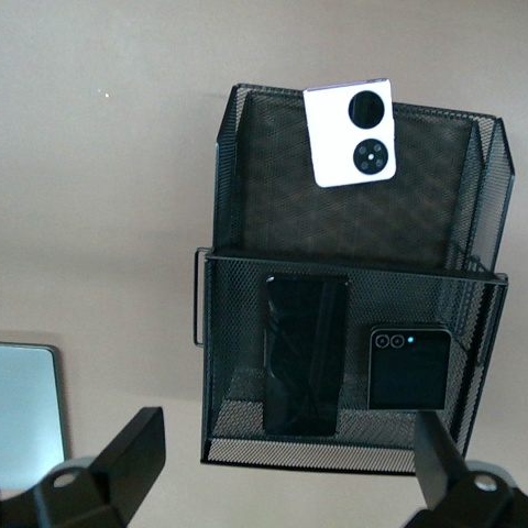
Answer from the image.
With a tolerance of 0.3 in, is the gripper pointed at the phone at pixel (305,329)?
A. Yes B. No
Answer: B
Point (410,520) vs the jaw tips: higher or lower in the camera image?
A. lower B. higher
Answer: A
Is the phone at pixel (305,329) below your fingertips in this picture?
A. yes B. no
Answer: B
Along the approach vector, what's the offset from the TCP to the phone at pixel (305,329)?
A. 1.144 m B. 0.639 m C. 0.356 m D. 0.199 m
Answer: D
